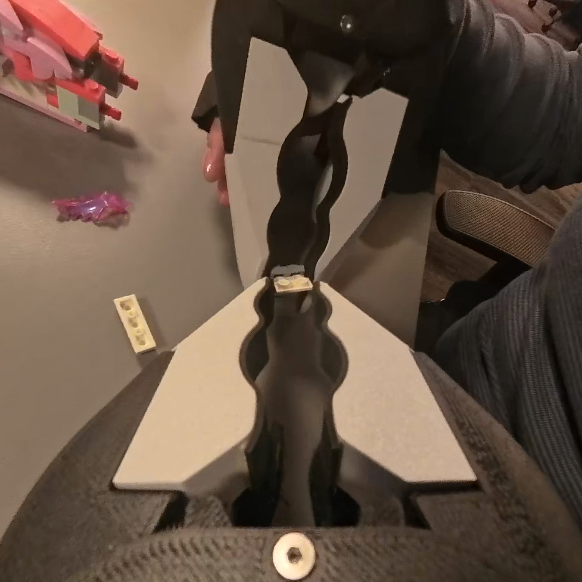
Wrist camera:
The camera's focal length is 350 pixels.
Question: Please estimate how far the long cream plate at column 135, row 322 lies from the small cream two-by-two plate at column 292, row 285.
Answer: 6.6 centimeters

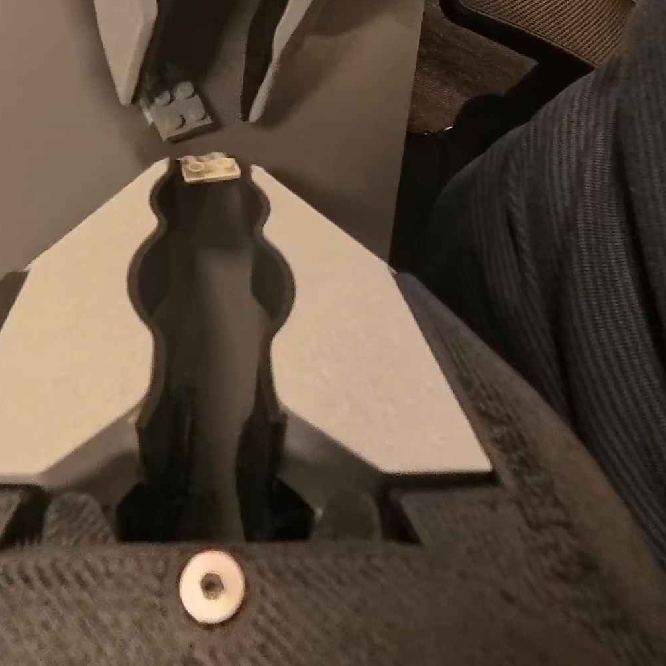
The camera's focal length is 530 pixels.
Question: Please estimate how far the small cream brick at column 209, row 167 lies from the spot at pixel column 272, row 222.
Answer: 4.4 centimeters

